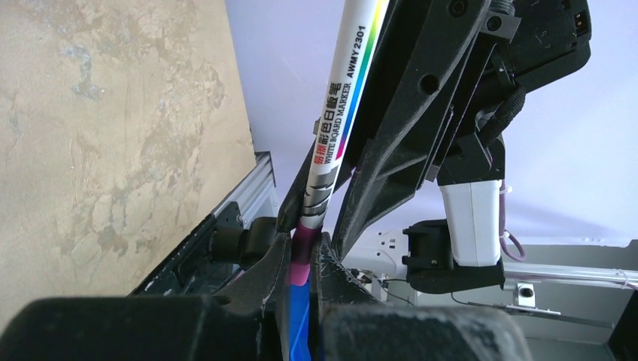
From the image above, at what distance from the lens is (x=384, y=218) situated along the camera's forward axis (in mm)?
861

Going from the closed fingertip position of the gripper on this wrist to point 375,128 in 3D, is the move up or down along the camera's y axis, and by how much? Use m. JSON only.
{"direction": "up", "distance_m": 0.048}

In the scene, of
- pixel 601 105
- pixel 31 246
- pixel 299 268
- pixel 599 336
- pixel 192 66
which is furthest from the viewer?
pixel 599 336

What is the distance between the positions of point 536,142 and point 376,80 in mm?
717

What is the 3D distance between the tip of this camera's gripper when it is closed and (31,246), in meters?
0.310

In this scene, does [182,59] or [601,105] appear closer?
[182,59]

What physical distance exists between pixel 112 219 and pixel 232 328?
41.9 centimetres

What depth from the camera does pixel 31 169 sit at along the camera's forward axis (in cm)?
30.0

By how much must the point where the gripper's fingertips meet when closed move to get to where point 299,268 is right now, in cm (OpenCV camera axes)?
(-0.3, 1.0, -1.7)

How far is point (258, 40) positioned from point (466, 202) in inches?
21.16

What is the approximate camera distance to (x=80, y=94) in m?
0.343

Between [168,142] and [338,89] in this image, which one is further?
[168,142]

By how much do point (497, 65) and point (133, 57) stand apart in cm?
41.7

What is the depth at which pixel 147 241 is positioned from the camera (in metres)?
0.440

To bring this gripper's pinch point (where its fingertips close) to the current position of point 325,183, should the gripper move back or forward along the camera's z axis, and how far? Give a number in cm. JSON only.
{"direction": "back", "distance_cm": 2.6}

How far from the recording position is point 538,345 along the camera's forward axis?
2.704m

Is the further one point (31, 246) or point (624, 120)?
point (624, 120)

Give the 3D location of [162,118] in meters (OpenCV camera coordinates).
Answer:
(-0.231, -0.094, 0.461)

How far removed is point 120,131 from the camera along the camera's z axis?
39.2cm

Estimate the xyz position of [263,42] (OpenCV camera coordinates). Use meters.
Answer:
(-0.123, -0.292, 0.665)

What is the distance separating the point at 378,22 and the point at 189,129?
1.618 feet

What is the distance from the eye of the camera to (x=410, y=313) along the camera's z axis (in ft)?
0.111

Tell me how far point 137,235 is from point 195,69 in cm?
28.0

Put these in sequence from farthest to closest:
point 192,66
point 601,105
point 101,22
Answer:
1. point 601,105
2. point 192,66
3. point 101,22

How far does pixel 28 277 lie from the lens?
0.300 metres

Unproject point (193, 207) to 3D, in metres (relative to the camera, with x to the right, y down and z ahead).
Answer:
(-0.216, 0.039, 0.538)

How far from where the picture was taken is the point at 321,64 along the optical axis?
2.195ft
